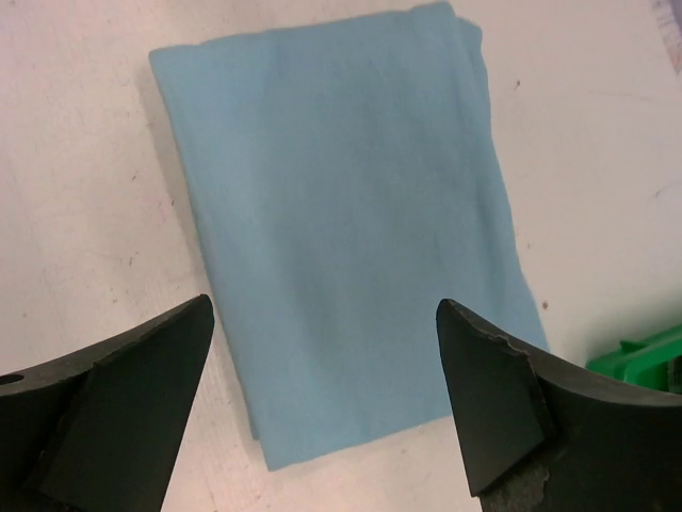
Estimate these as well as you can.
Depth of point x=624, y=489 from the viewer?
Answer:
The camera is separated from point x=624, y=489 by 5.7 centimeters.
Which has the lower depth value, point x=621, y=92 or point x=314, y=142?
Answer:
In this photo, of point x=621, y=92 and point x=314, y=142, the one closer to the camera is point x=314, y=142.
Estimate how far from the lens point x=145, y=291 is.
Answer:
Along the camera's viewing axis, point x=145, y=291 is 33.2 centimeters out.
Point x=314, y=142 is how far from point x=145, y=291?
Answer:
As the crow flies, point x=145, y=291 to point x=314, y=142 is 18.0 centimeters.
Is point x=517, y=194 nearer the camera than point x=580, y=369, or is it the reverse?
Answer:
For point x=517, y=194 versus point x=580, y=369, closer to the camera is point x=580, y=369.
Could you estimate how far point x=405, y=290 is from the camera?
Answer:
Seen from the camera, point x=405, y=290 lies at a depth of 33.0 centimeters.
